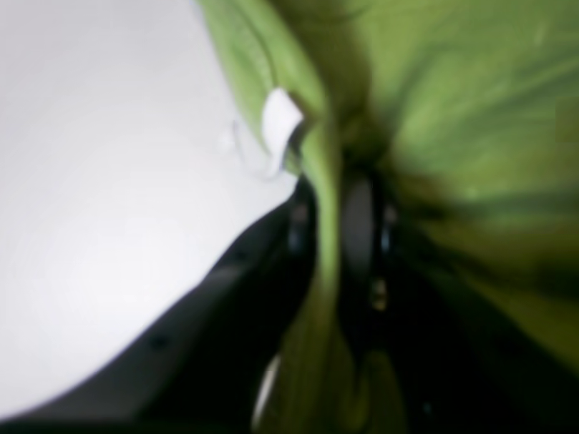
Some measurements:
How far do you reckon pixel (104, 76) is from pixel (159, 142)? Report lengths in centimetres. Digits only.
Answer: 2.5
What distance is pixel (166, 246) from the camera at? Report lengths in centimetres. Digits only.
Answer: 12.3
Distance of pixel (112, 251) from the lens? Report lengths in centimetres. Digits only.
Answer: 12.3
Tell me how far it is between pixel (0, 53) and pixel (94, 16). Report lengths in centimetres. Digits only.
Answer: 2.9
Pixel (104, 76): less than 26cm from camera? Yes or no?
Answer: Yes.
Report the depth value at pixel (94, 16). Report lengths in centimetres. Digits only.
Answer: 12.2
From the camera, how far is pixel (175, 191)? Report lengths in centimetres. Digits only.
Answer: 12.1
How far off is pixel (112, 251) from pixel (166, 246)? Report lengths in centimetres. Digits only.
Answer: 1.6
